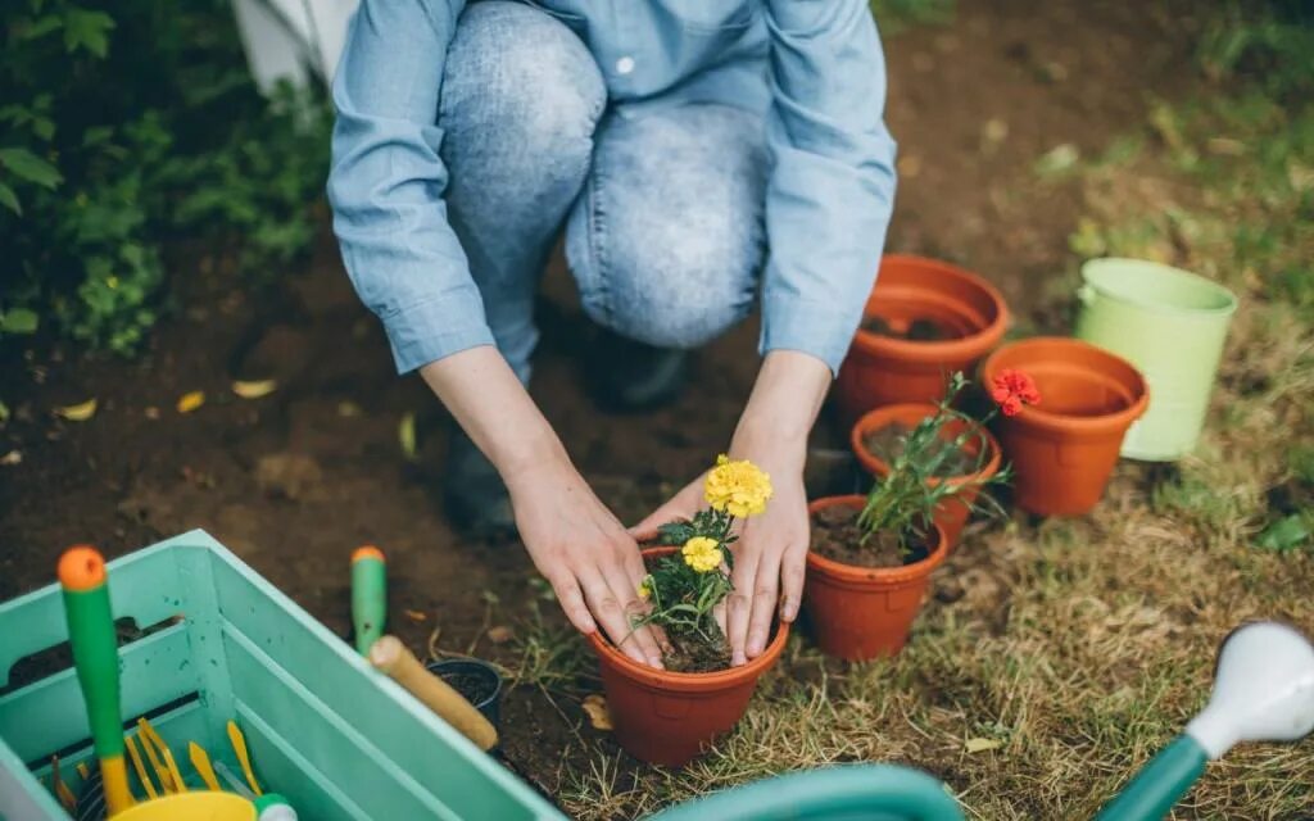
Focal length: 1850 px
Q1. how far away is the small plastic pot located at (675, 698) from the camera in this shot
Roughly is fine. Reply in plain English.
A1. The camera sees the small plastic pot located at (675, 698) at a depth of 121 cm.

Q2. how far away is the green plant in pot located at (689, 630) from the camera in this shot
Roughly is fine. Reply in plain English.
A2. The camera sees the green plant in pot located at (689, 630) at a depth of 123 cm.

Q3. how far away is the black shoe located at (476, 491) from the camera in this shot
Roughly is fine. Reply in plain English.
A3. The camera sees the black shoe located at (476, 491) at a depth of 150 cm.

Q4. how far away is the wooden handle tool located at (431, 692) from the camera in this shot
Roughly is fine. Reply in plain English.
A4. The camera sees the wooden handle tool located at (431, 692) at a depth of 109 cm.

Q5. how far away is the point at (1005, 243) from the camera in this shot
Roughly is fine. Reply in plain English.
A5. The camera sees the point at (1005, 243) at a depth of 198 cm.

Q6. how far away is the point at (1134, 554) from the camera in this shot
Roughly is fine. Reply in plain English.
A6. The camera sees the point at (1134, 554) at a depth of 151 cm.

